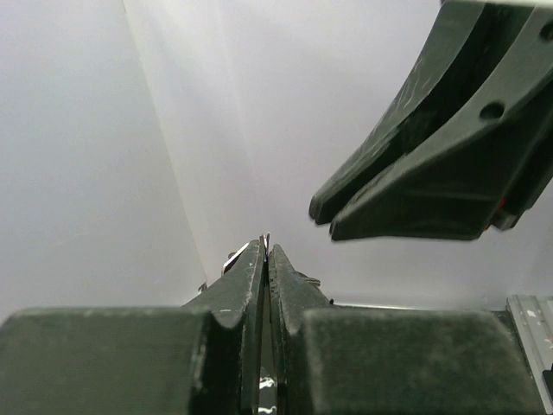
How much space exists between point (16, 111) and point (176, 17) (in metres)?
0.358

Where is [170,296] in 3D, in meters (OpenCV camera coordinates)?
(-0.258, 0.223, 0.876)

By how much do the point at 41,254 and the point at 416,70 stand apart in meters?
0.667

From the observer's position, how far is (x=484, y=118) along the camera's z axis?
0.136 m

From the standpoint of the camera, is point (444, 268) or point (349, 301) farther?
point (349, 301)

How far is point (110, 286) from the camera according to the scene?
71.9cm

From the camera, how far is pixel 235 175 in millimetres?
803

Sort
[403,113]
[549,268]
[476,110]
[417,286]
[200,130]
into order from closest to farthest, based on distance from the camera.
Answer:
[476,110]
[403,113]
[549,268]
[417,286]
[200,130]

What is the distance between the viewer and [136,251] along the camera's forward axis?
78.3 cm

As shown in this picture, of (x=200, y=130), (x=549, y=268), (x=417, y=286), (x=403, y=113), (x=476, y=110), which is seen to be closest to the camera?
(x=476, y=110)

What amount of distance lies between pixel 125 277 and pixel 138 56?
1.662 feet

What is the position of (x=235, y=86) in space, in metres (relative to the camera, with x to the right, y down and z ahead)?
(-0.073, -0.259, 0.711)

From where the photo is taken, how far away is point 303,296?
0.287 ft

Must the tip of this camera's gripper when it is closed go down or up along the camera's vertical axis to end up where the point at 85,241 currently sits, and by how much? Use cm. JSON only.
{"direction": "down", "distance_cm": 4.5}

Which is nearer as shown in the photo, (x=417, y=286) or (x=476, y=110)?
(x=476, y=110)

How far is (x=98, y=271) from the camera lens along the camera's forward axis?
696 mm

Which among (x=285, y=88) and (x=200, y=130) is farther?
(x=200, y=130)

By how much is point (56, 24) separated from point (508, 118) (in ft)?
2.459

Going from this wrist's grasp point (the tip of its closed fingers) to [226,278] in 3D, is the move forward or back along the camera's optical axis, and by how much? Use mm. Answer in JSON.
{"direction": "back", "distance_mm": 48}

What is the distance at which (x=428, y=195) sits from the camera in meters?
0.154

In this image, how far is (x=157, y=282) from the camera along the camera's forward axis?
32.99 inches

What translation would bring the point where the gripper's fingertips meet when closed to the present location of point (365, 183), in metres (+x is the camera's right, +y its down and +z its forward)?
(0.045, -0.031, 0.006)

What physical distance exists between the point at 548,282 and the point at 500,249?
0.106 meters

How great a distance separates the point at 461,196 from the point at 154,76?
2.572 ft

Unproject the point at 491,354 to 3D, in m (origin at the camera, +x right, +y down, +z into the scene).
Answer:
(0.021, 0.013, 0.031)

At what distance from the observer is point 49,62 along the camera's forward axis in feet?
1.991

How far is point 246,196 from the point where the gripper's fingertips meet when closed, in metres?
0.671
